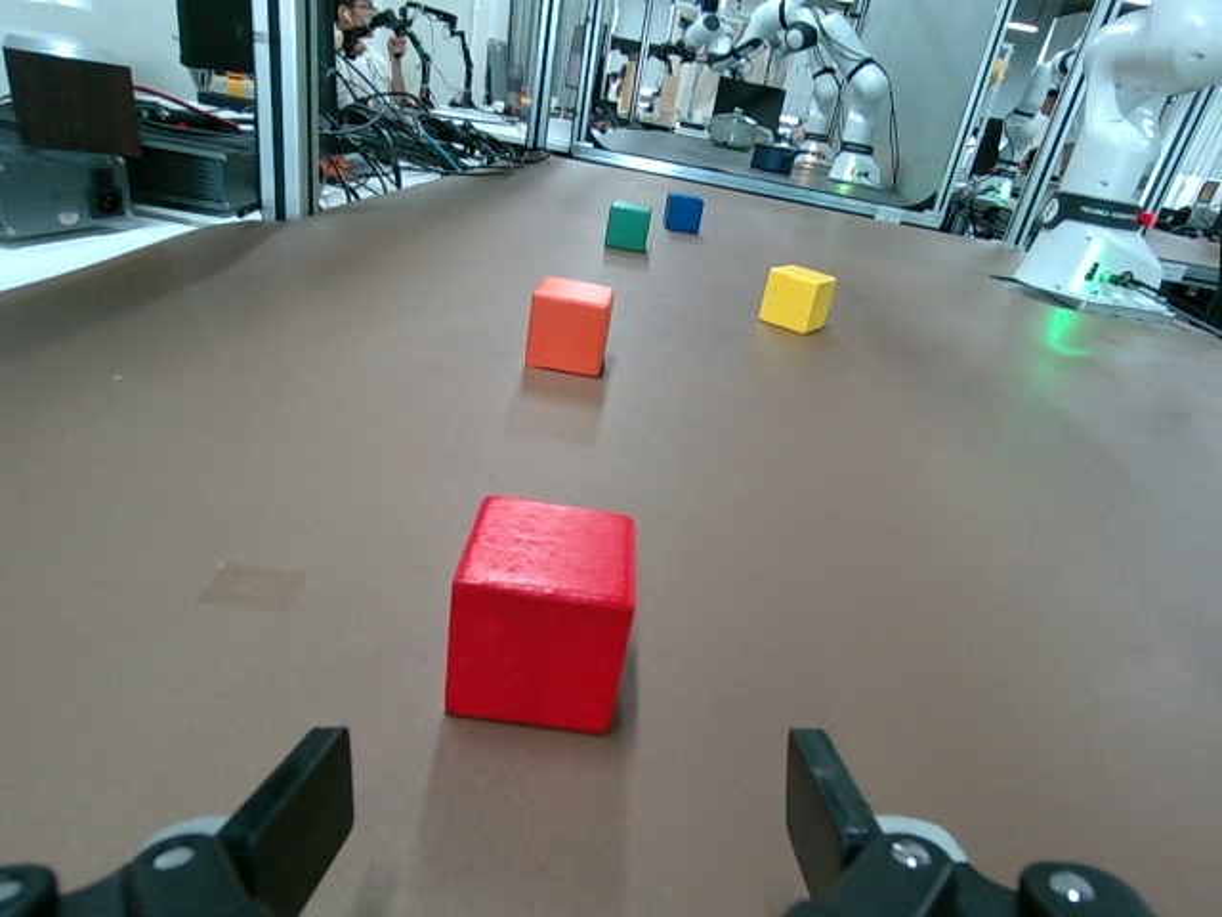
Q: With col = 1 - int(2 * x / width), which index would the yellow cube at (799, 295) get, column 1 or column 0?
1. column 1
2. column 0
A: 2. column 0
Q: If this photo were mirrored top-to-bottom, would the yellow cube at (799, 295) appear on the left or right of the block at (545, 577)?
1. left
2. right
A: 2. right
